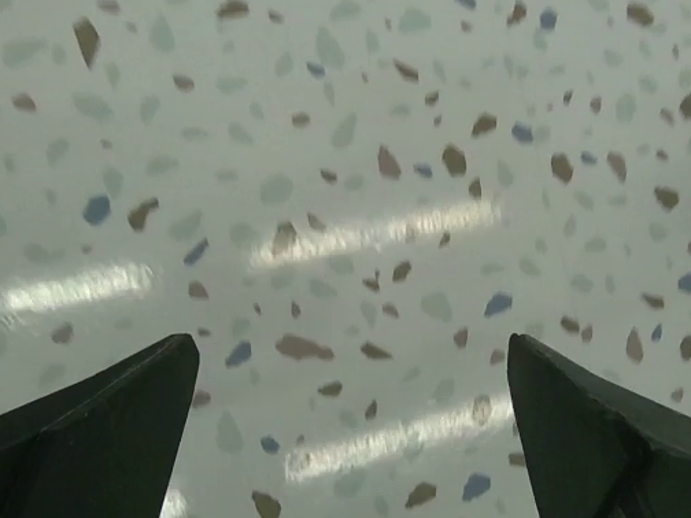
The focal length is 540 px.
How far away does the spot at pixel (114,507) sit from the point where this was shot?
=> 4.1 inches
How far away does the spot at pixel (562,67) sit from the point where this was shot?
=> 13.1 inches
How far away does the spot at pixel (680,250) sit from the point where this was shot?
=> 13.0 inches
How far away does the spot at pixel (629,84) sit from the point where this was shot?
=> 13.4 inches
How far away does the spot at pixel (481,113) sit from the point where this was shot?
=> 12.6 inches
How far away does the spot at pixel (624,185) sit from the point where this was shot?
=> 13.0 inches
